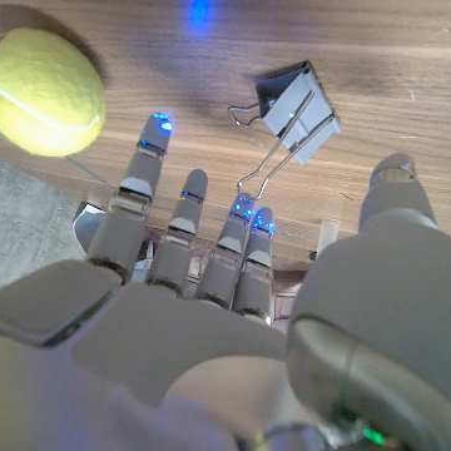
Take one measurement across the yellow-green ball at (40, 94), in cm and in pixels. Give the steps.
Physical size ≈ 6.3 cm
Edge pixels: (1, 134), (82, 53)
Apparent size = √((82 - 1)² + (134 - 53)²) = 115 px
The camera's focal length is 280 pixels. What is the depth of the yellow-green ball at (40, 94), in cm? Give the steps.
Depth = focal length × physical size / apparent size = 280 × 6.3 / 115 = 15.3 cm
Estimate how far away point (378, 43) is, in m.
0.123
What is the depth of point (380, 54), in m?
0.128
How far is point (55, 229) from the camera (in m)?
0.676
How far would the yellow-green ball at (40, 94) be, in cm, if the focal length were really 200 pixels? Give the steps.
Depth = focal length × physical size / apparent size = 200 × 6.3 / 115 = 11.0 cm
